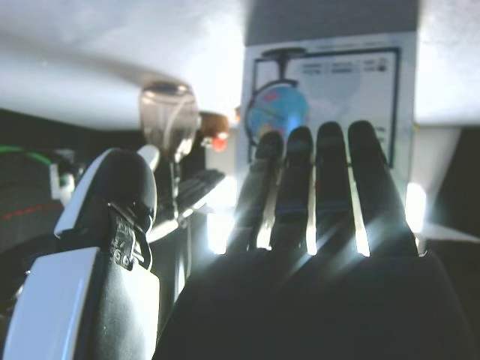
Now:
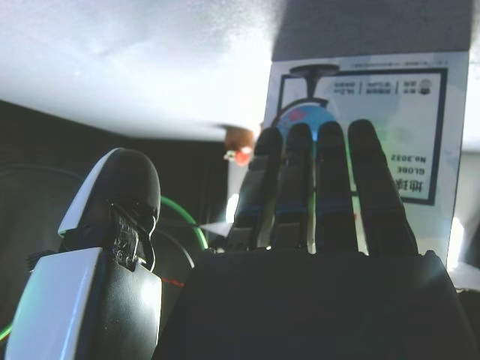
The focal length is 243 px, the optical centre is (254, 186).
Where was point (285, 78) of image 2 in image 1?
[257, 61]
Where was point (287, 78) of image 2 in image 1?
[259, 61]
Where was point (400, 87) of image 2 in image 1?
[361, 66]
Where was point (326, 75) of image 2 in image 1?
[295, 57]
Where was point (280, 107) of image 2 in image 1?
[255, 89]
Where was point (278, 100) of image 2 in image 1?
[252, 82]
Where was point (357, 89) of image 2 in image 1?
[323, 69]
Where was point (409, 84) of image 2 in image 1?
[368, 62]
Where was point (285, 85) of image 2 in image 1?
[258, 68]
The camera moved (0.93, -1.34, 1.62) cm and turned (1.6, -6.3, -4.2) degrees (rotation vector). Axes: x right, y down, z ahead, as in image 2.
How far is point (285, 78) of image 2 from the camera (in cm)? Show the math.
Same point in image 1: (257, 61)
Lens distortion: small
Corrected for the turn = (257, 61) rotated by (-1.6, 6.3, 4.2) degrees = (293, 70)
Disparity in x = 293 - 285 = 8 px, too small to triangulate
Estimated depth: about 16.3 cm
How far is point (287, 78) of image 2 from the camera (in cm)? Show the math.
Same point in image 1: (259, 61)
Lens distortion: small
Corrected for the turn = (259, 61) rotated by (-1.6, 6.3, 4.2) degrees = (295, 70)
Disparity in x = 295 - 287 = 8 px, too small to triangulate
Estimated depth: about 16.3 cm
